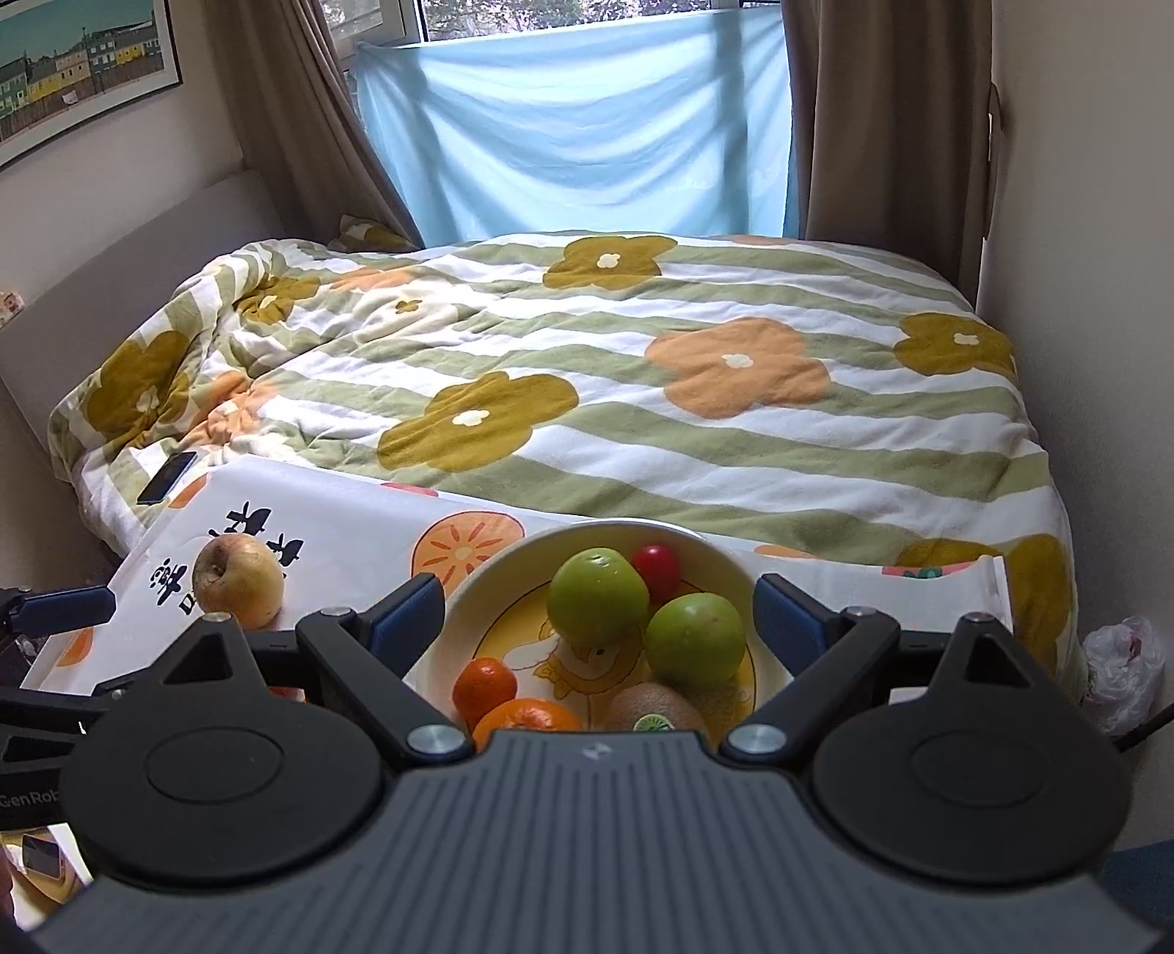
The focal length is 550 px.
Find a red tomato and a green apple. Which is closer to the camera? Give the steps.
Red tomato: pixel (658, 568), depth ≈ 31.5 cm
Green apple: pixel (596, 601), depth ≈ 28.3 cm
Compare the depths: 28.3 < 31.5
Closer: green apple
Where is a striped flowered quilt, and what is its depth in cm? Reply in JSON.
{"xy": [817, 398], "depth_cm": 73.5}
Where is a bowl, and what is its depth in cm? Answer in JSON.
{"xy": [495, 614], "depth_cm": 32.1}
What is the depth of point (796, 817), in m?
0.04
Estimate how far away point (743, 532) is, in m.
0.57
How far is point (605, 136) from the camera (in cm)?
134.0
